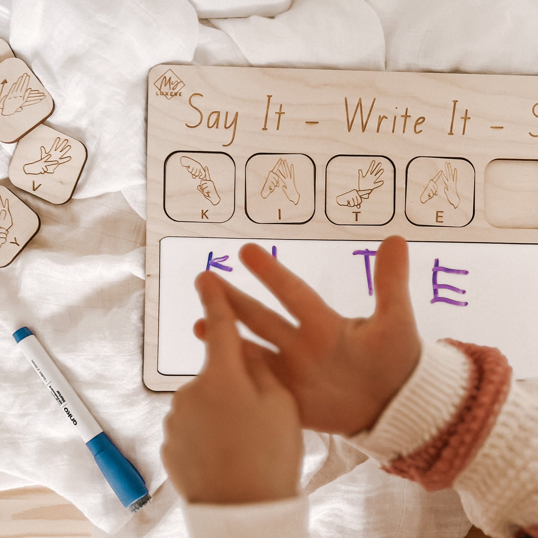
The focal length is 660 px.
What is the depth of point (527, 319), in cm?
38.9
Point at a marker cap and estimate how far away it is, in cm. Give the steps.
Pixel: (119, 472)
Endpoints: (94, 437), (142, 506)
Size in pixels = sqrt((142 - 94)**2 + (506 - 437)**2) = 84 px
Real size ~ 4.8 cm
Distance = focal length * real size / size in pixels = 660 * 4.8 / 84 = 37.7 cm
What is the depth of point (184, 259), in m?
0.381
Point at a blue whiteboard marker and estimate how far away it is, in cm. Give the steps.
Pixel: (85, 425)
Endpoints: (18, 330), (142, 506)
Size in pixels = sqrt((142 - 18)**2 + (506 - 330)**2) = 215 px
Real size ~ 12.3 cm
Distance = focal length * real size / size in pixels = 660 * 12.3 / 215 = 37.8 cm
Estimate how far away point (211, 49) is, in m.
0.388
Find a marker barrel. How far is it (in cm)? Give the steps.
Pixel: (60, 389)
Endpoints: (16, 333), (93, 436)
Size in pixels = sqrt((93 - 16)**2 + (436 - 333)**2) = 129 px
Real size ~ 7.4 cm
Distance = focal length * real size / size in pixels = 660 * 7.4 / 129 = 37.9 cm
